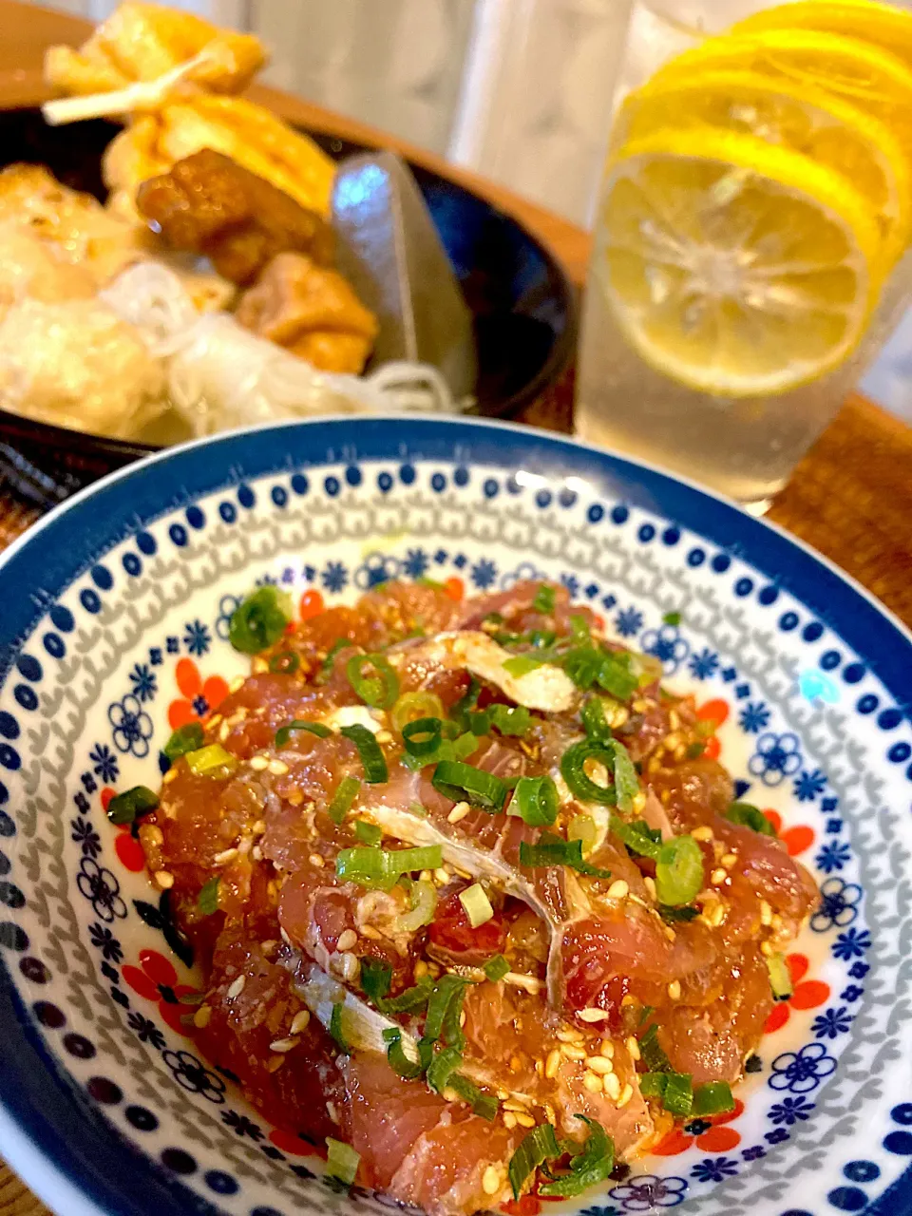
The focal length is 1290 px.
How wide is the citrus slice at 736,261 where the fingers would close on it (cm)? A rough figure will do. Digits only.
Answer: 6
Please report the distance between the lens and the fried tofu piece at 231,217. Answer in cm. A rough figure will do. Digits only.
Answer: 30
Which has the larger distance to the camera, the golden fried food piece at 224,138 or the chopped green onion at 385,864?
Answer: golden fried food piece
